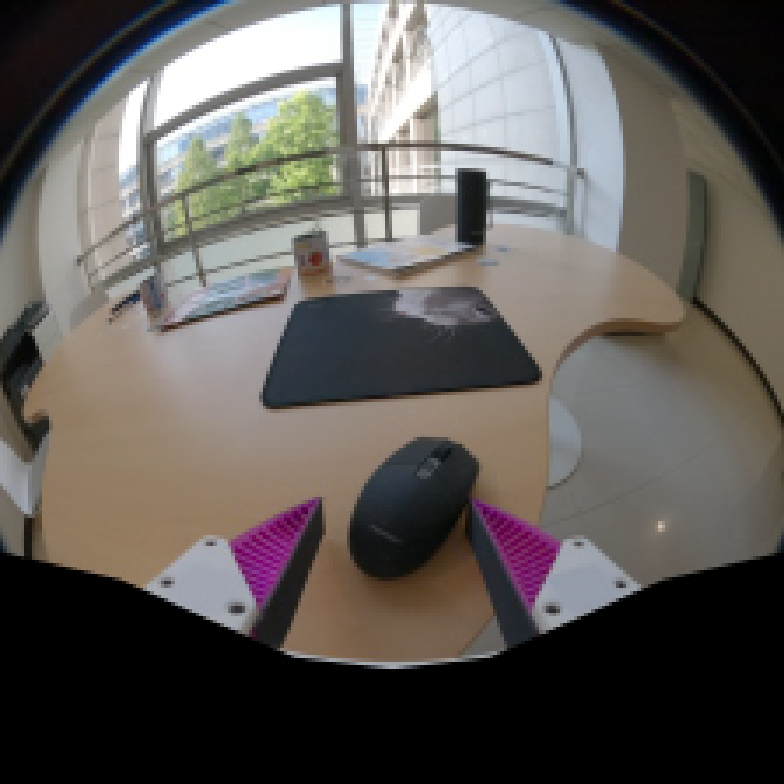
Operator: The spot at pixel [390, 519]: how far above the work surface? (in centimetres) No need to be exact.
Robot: 4cm
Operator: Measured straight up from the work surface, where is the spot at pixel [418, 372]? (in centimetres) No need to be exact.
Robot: 0cm
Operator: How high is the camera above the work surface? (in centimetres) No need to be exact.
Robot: 20cm
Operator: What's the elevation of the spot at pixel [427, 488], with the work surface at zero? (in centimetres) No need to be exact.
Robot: 5cm
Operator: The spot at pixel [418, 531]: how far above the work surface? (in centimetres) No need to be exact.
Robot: 4cm
